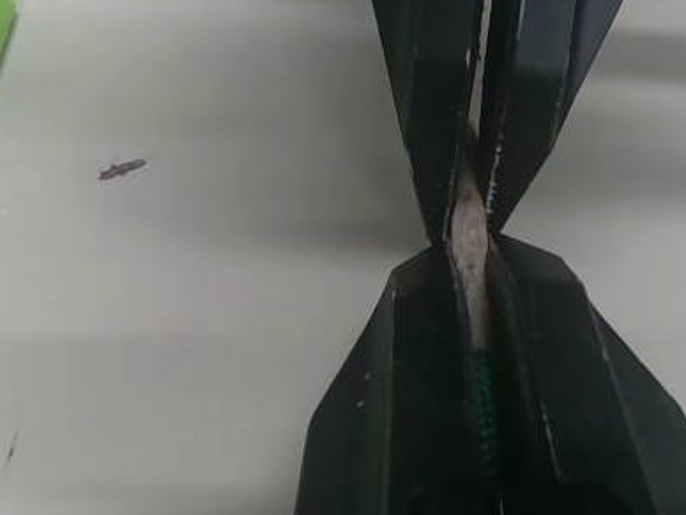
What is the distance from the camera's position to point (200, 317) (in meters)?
0.101

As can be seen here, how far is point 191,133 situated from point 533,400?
7.7cm

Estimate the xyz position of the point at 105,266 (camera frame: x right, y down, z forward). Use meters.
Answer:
(-0.035, 0.001, 0.106)

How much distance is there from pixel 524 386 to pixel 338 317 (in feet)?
0.123

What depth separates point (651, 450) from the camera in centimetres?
6.0

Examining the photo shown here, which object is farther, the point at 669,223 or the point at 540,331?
the point at 669,223

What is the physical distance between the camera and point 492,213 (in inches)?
3.71

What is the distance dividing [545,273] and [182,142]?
6.6 cm

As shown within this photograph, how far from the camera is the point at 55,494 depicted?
9.1cm

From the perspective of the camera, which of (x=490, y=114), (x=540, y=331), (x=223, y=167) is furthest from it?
(x=223, y=167)

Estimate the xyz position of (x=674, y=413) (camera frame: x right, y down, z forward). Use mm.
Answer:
(31, 15, 64)

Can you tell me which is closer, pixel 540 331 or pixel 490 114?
pixel 540 331

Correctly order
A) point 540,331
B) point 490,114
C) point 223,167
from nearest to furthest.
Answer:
point 540,331 < point 490,114 < point 223,167

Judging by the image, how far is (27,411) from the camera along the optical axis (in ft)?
0.315

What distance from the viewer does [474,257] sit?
91mm

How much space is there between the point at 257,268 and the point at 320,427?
3.9 cm

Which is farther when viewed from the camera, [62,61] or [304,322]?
[62,61]

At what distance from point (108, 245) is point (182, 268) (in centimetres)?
1.3

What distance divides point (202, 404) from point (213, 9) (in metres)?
0.078

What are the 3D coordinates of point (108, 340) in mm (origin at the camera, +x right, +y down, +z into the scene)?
(-32, 11, 100)

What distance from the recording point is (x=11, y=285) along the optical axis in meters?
0.106

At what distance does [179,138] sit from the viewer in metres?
0.118

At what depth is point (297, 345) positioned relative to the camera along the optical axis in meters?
0.097
